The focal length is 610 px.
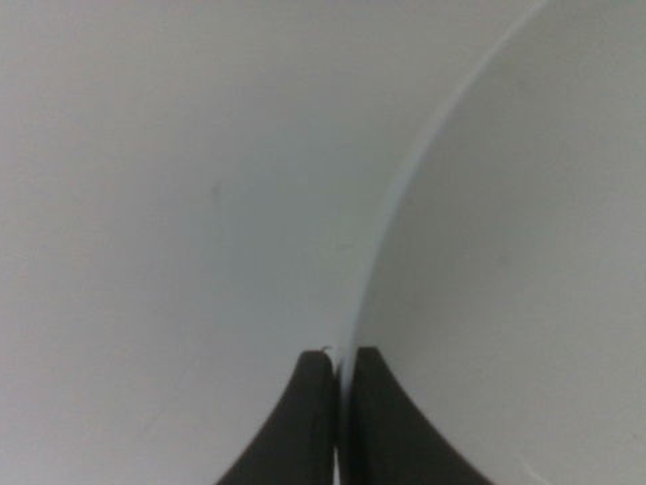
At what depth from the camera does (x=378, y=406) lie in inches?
3.65

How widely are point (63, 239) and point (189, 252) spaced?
3.2 centimetres

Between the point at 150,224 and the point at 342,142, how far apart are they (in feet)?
0.181

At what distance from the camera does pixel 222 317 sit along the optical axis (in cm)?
16.9

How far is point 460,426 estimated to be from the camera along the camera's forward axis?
0.169 metres

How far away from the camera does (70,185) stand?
15.6 centimetres

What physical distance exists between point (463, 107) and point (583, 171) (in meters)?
0.037

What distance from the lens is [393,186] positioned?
16.7 cm

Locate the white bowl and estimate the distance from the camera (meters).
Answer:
[561, 243], 0.166 meters

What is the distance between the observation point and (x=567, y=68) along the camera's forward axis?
6.08 inches

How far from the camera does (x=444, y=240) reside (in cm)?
16.0

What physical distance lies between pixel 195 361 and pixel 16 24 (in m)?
0.096

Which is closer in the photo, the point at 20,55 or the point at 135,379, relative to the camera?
the point at 20,55

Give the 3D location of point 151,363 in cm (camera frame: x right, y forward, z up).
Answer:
(-4.8, 16.9, -3.3)

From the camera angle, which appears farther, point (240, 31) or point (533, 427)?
point (533, 427)

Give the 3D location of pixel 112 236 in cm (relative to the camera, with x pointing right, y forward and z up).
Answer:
(-5.5, 16.0, 0.2)

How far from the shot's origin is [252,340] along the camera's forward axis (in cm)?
17.2
